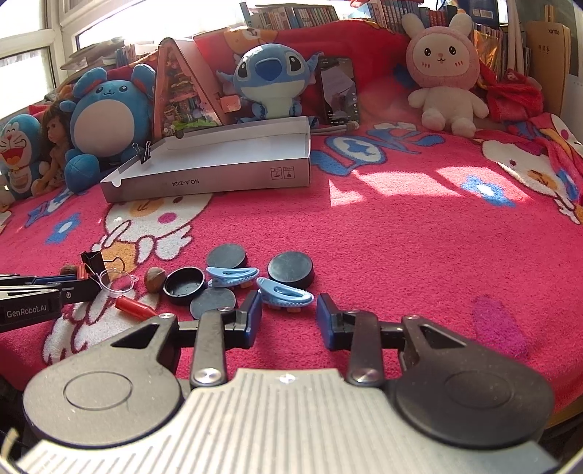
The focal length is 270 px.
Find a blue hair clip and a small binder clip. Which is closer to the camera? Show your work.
Blue hair clip: pixel (286, 294), depth ≈ 16.6 cm
Small binder clip: pixel (143, 151), depth ≈ 42.5 cm
Depths: 16.6 < 42.5
Closer to the camera: blue hair clip
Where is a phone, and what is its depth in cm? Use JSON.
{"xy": [340, 91], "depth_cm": 51.8}
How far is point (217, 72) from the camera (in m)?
0.507
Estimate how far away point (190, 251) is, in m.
0.235
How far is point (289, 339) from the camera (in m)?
0.154
